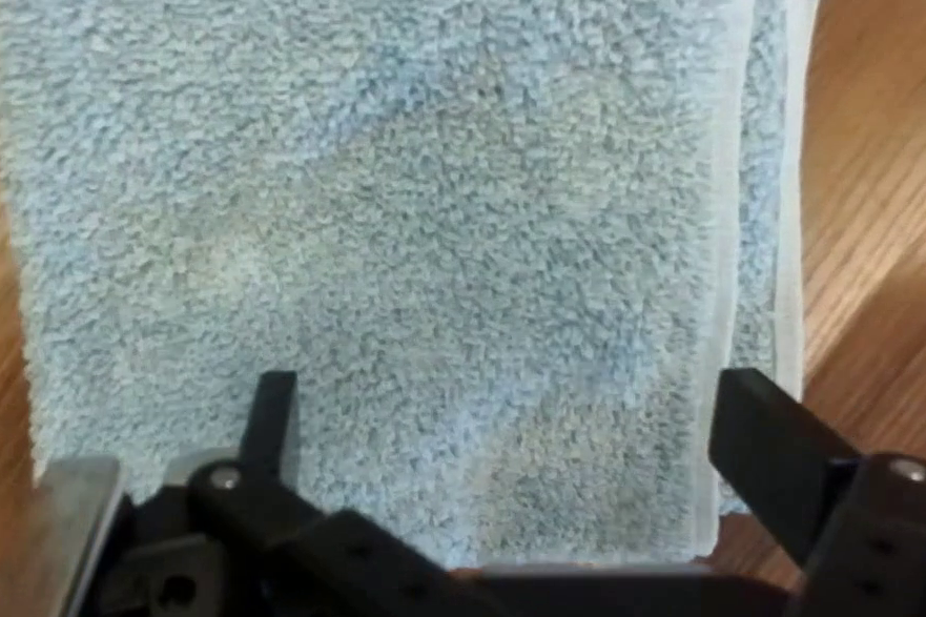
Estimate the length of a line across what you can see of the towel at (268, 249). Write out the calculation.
Physical size ~ 16.7 cm
Edge pixels: (13, 249), (737, 249)
Size in pixels = 737 - 13 = 724 px
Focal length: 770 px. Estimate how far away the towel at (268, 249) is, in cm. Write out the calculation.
Distance = focal length * physical size / size in pixels = 770 * 16.7 / 724 = 17.8 cm
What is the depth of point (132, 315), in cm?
17.5
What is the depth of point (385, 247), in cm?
17.7
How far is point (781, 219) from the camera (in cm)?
19.1
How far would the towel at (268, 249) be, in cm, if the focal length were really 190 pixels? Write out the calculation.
Distance = focal length * physical size / size in pixels = 190 * 16.7 / 724 = 4.4 cm
